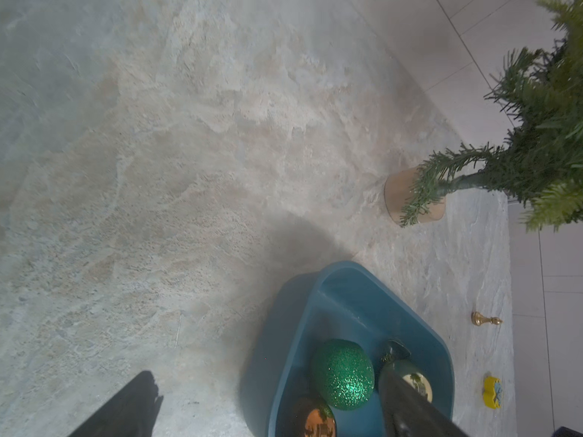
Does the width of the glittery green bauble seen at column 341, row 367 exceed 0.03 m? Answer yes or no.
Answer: yes
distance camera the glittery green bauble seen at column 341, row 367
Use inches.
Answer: 8.7
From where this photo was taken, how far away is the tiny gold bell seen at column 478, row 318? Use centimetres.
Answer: 47.5
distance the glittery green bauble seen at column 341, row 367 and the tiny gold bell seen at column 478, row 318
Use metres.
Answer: 0.422
